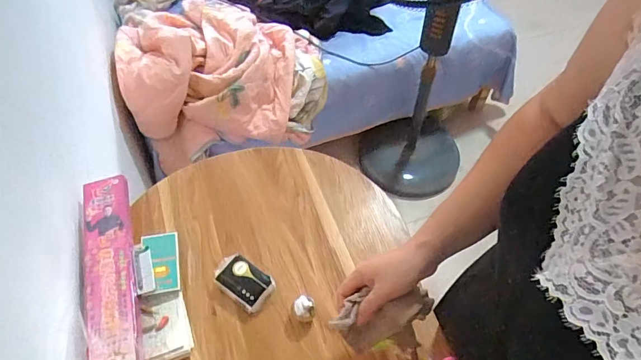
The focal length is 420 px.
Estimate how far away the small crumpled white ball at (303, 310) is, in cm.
61.2
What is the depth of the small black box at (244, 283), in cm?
63.9
